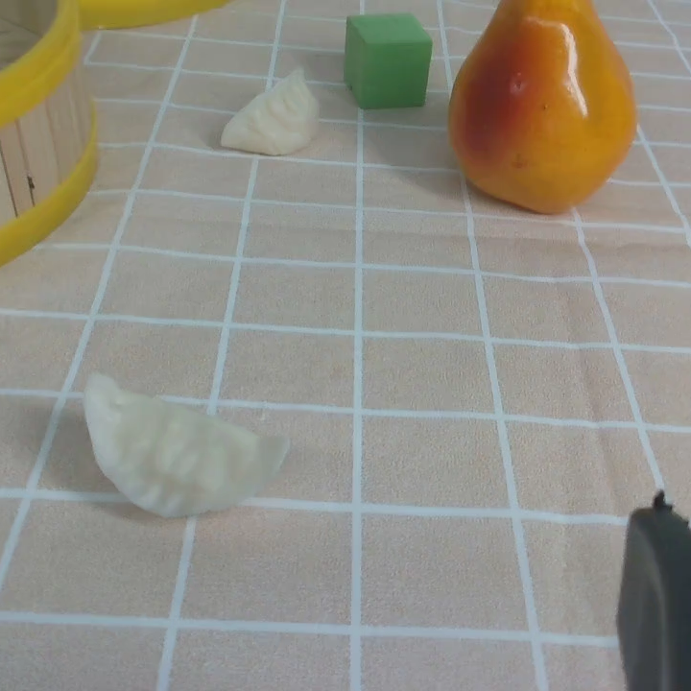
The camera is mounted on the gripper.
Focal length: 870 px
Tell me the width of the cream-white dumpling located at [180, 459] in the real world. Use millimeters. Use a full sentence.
The physical width of the cream-white dumpling located at [180, 459] comes out to 32 millimetres.
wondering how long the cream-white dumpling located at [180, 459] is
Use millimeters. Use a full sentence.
In the real world, the longest dimension of the cream-white dumpling located at [180, 459] is about 53 millimetres.
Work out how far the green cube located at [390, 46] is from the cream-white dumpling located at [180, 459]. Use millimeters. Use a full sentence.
A straight line from the green cube located at [390, 46] to the cream-white dumpling located at [180, 459] would be 268 millimetres long.
